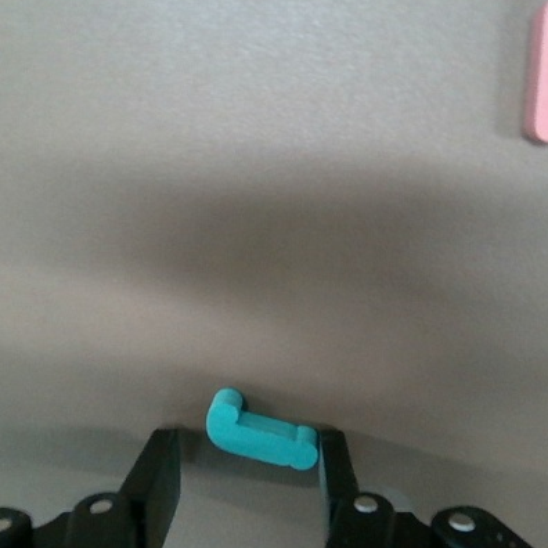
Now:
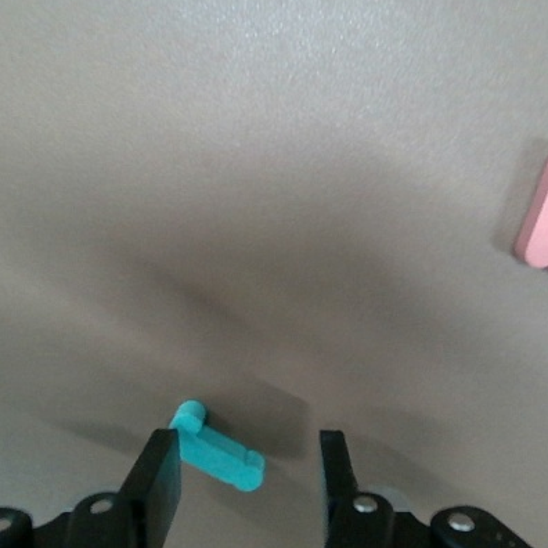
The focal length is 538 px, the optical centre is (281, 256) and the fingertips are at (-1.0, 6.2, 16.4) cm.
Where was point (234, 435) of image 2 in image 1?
[280, 416]
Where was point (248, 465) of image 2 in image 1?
[300, 443]
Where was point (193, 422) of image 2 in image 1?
[227, 411]
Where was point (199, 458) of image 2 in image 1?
[242, 444]
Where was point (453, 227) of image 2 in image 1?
[448, 125]
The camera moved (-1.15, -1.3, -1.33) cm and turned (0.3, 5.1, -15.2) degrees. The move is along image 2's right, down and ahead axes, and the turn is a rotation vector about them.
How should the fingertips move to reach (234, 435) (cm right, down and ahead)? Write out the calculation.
Match in image 1: (280, 416)
Lens distortion: small
With the camera's turn undone = (280, 416) rotated by (-0.3, -5.1, 15.2) degrees = (190, 408)
Parallax in x = 190 - 234 = -44 px
Pixels from centre = 190 - 281 = -91 px
Depth = (focal length × move right - pixels from centre × move ahead) / parallax = (538 × (-1.15) - (-91) × (-1.33)) / (-44) = (-618.7 - 121.03) / (-44) = -739.73 / (-44) = 16.8 cm
Right of the camera = (x - centre x) × depth / focal length = (234 - 281) × 16.8 / 538 = -1.5 cm
Down from the camera = (y - centre y) × depth / focal length = (435 - 256) × 16.8 / 538 = 5.6 cm
Offset = (right, down, depth) - fingertips = (-1.5, 5.6, 16.8) - (-1.0, 6.2, 16.4) = (-0.5, -0.6, 0.4) cm
Between the fingers? yes
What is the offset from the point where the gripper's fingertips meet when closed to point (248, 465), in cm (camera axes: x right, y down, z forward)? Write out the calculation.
Match in image 1: (300, 443)
Lens distortion: small
With the camera's turn undone = (300, 443) rotated by (-0.3, -5.1, 15.2) degrees = (202, 439)
Parallax in x = 202 - 248 = -46 px
Pixels from centre = 202 - 281 = -79 px
Depth = (focal length × move right - pixels from centre × move ahead) / parallax = (538 × (-1.15) - (-79) × (-1.33)) / (-46) = (-618.7 - 105.07) / (-46) = -723.77 / (-46) = 15.7 cm
Right of the camera = (x - centre x) × depth / focal length = (248 - 281) × 15.7 / 538 = -1.0 cm
Down from the camera = (y - centre y) × depth / focal length = (465 - 256) × 15.7 / 538 = 6.1 cm
Offset = (right, down, depth) - fingertips = (-1.0, 6.1, 15.7) - (-1.0, 6.2, 16.4) = (0.0, -0.1, -0.7) cm
Between the fingers? yes
